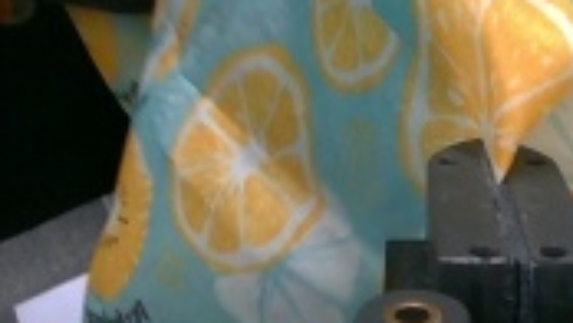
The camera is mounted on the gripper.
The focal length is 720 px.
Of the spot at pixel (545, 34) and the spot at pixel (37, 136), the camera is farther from the spot at pixel (37, 136).
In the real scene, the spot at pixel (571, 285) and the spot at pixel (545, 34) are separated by 43mm, point to point.
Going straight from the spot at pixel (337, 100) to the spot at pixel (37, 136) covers 1289mm.
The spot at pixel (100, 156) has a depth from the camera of 1440mm.
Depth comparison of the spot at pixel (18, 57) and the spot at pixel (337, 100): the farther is the spot at pixel (18, 57).
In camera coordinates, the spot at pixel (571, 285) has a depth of 75mm.
